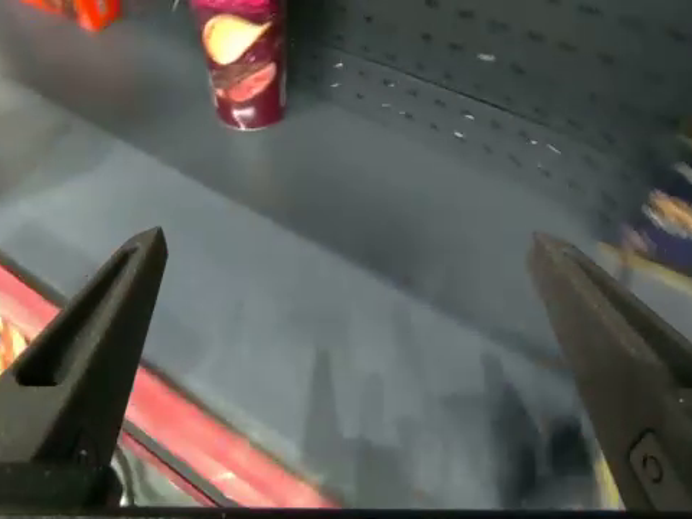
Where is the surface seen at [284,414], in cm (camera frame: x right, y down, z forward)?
(-3.8, 9.6, 28.9)

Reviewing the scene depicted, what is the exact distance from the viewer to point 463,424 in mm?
292

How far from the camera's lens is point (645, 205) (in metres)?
0.338

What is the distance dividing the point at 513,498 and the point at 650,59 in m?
0.280

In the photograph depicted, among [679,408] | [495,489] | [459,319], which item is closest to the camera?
[679,408]

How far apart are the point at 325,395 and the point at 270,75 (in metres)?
0.270

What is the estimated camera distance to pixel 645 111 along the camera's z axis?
32.8cm

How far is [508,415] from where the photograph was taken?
297 millimetres

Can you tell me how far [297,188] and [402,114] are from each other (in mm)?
122

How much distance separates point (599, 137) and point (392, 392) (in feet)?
0.785

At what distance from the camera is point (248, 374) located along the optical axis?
0.991 ft

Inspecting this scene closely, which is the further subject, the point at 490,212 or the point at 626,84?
the point at 490,212

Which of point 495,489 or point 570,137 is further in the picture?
point 570,137

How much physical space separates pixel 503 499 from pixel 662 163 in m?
0.243

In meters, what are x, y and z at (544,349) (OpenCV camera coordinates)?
(0.132, 0.060, 0.322)

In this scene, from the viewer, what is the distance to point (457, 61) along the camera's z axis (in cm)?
36.8

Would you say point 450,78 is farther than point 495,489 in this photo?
Yes

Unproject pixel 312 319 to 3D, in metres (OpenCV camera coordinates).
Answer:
(-0.024, 0.041, 0.326)

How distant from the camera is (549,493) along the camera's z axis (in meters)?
0.274

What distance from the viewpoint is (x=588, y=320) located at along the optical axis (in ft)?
0.326

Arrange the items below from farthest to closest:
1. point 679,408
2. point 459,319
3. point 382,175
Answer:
point 382,175 → point 459,319 → point 679,408

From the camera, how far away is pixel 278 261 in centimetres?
35.0

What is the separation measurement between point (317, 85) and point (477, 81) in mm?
157
